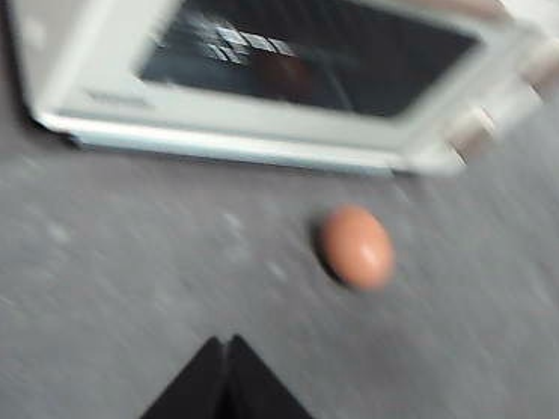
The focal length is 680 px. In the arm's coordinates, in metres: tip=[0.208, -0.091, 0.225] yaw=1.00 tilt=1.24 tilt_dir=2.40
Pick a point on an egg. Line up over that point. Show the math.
Egg: pixel (357, 247)
Where the gripper would land: below the image
Error right in the image ≈ 0.185 m
Error up in the image ≈ 0.248 m
Image right, in the arm's axes = (cos(yaw), sin(yaw)) = (cos(1.00), sin(1.00)) = (0.540, 0.841)
Image up, in the arm's axes = (-sin(yaw), cos(yaw)) = (-0.841, 0.540)
Move = error right × image right + error up × image up = 0.185 × (0.540, 0.841) + 0.248 × (-0.841, 0.540) = (-0.109, 0.290) m
New position = tip + move = (0.208, -0.091) + (-0.109, 0.290) = (0.099, 0.199) m
Length of the move = √((-0.109)² + 0.290²) = 0.310 m
Lined up before the move (within 0.02 m)? 0.310 ≥ 0.02, so no
